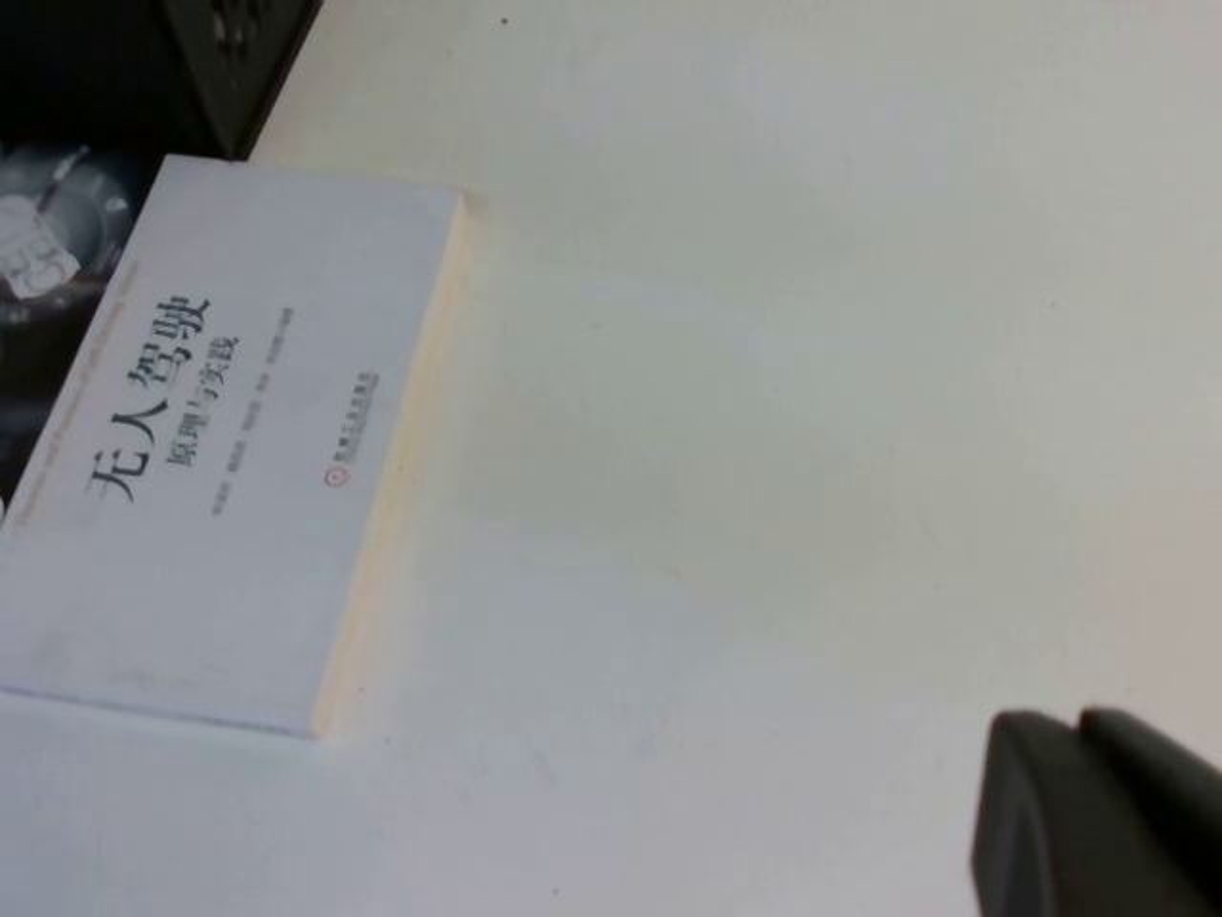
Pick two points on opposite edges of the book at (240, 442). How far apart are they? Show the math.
Actual size ≈ 11.1 cm
Endpoints: (59, 394), (402, 486)
Size in pixels = √((402 - 59)² + (486 - 394)²) = 355 px
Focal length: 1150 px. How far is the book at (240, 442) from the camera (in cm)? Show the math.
Depth = focal length · actual size / size in pixels = 1150 · 11.1 / 355 = 36.0 cm
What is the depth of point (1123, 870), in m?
0.08
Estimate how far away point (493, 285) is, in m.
0.39
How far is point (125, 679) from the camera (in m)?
0.32
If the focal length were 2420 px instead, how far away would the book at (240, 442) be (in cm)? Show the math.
Depth = focal length · actual size / size in pixels = 2420 · 11.1 / 355 = 75.7 cm
